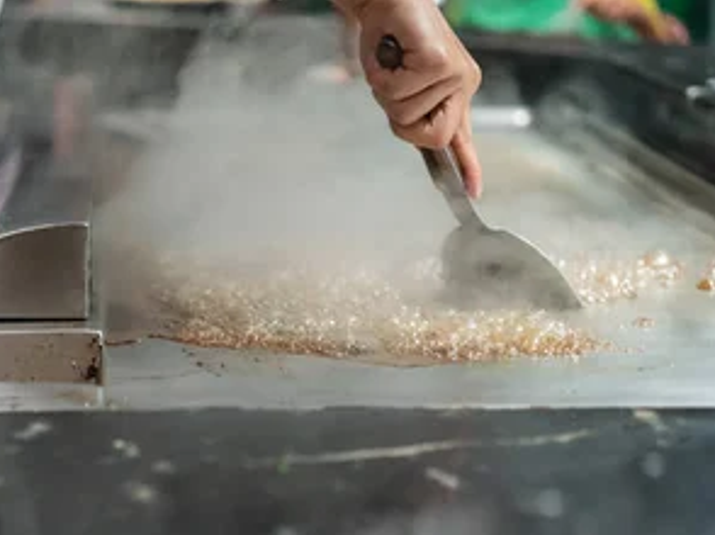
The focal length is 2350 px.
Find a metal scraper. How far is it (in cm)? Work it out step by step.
Location: (482, 244)
Edge pixels: (375, 49), (536, 307)
Size in the image = sqrt((536 - 375)^2 + (307 - 49)^2) = 304 px
Real size: about 26.7 cm
Distance from the camera = focal length * real size / size in the image = 2350 * 26.7 / 304 = 206.4 cm
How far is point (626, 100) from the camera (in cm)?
276.7
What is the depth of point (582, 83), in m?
2.910
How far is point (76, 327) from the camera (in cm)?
193.7
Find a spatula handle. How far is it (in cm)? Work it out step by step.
Location: (434, 156)
Edge pixels: (380, 37), (475, 227)
Size in the image = sqrt((475 - 380)^2 + (227 - 37)^2) = 212 px
Real size: about 18.9 cm
Distance from the camera = focal length * real size / size in the image = 2350 * 18.9 / 212 = 209.5 cm
